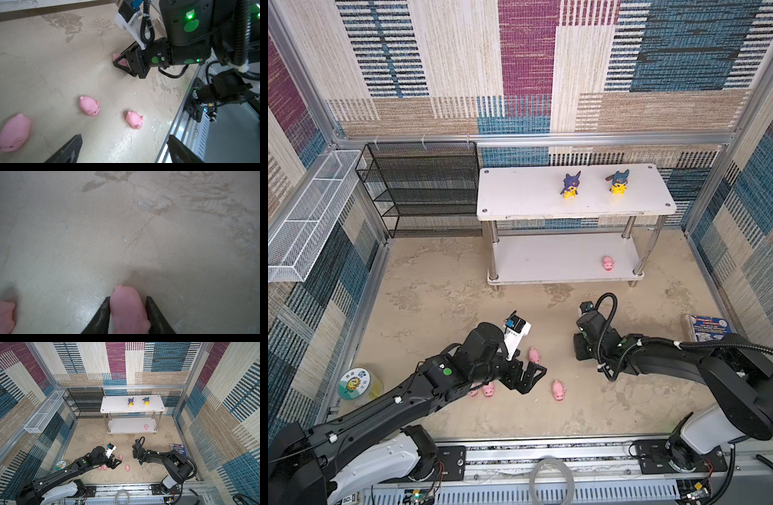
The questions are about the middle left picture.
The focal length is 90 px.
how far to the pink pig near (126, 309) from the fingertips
0.014 metres

